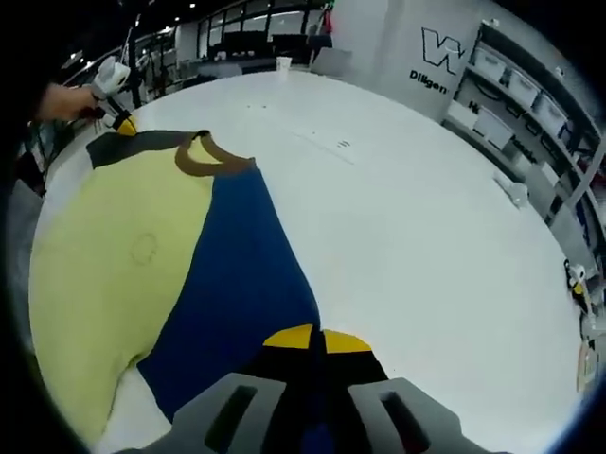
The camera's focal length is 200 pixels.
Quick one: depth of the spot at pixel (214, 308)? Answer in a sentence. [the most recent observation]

It's roughly 11.1 centimeters from the lens.

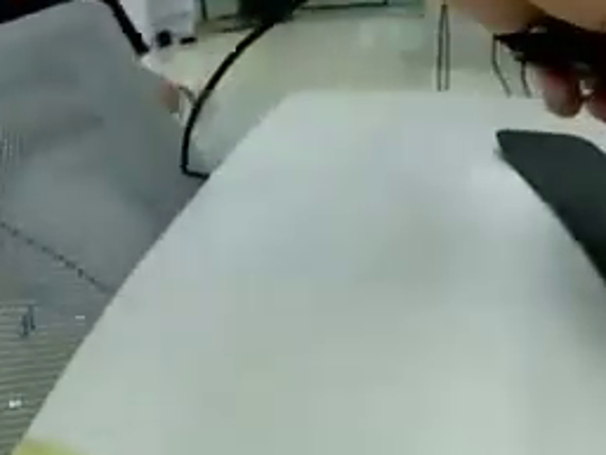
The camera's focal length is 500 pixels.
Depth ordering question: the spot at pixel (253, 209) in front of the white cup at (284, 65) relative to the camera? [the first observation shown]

Yes

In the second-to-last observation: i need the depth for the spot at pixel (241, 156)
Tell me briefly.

21.9 centimeters.

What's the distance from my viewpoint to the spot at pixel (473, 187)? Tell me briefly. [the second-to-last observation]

Close to 30.1 centimeters.

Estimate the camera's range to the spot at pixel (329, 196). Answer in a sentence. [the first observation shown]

The camera is 19.8 centimeters from the spot at pixel (329, 196).

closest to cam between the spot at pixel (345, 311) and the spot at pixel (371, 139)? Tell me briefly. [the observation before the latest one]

Closer: the spot at pixel (345, 311)

